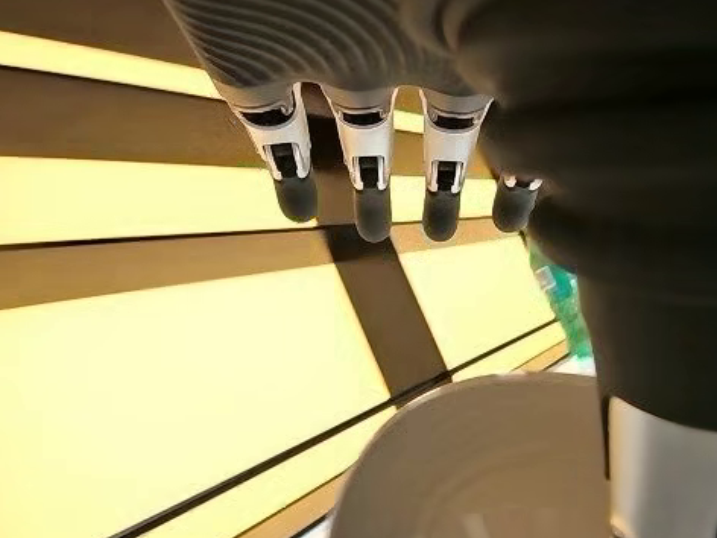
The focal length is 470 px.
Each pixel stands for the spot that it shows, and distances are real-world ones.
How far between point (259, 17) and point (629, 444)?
87 millimetres

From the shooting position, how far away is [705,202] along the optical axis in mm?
50

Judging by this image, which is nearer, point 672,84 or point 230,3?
point 672,84

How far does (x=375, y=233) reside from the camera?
0.185 metres

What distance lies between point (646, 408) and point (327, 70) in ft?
0.254

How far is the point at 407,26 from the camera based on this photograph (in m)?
0.069

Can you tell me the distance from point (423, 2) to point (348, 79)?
0.034 metres

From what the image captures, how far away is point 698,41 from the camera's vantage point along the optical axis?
4.5 centimetres

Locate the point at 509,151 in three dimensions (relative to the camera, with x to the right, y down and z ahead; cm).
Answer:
(2.1, -1.6, 6.5)

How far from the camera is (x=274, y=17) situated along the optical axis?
78mm

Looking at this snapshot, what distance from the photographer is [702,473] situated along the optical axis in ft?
0.202

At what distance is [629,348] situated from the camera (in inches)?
2.45

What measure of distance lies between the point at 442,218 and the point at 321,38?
0.346 ft

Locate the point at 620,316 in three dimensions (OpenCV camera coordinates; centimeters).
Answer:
(3.5, 0.6, 6.2)

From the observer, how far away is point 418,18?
0.215 feet

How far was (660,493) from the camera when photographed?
0.067m

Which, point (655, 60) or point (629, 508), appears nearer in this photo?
point (655, 60)

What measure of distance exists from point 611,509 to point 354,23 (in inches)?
3.61

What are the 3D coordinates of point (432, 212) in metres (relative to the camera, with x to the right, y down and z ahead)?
(0.028, -0.021, 0.179)

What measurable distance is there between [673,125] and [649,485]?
0.053 metres
